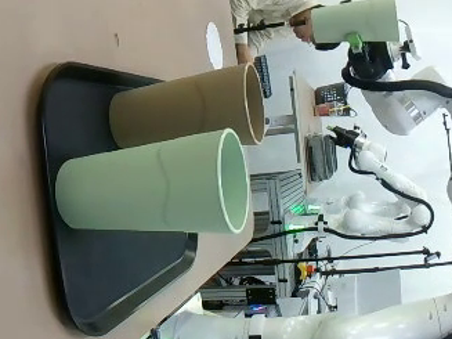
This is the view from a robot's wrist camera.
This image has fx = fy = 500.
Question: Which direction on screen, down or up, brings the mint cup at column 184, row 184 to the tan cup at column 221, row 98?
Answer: Up

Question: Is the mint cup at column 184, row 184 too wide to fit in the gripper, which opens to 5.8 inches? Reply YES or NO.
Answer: NO

